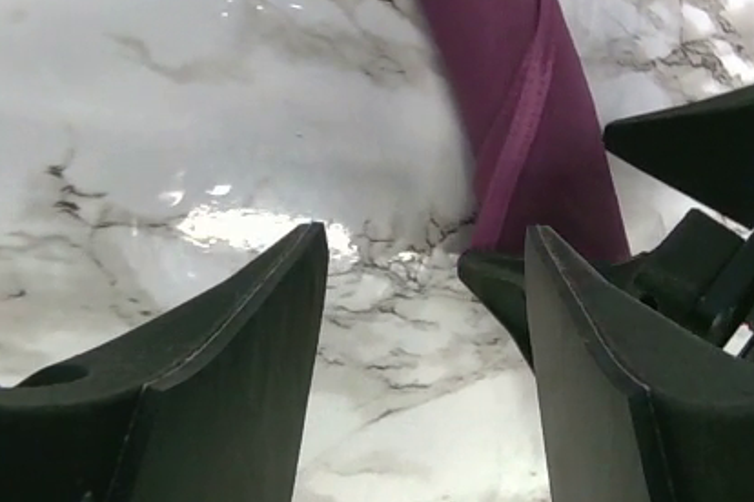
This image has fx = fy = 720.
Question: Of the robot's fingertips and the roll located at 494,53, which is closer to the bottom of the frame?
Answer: the robot's fingertips

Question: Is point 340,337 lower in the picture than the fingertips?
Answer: yes

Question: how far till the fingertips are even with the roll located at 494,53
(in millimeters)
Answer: 90

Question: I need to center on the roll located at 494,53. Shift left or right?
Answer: right

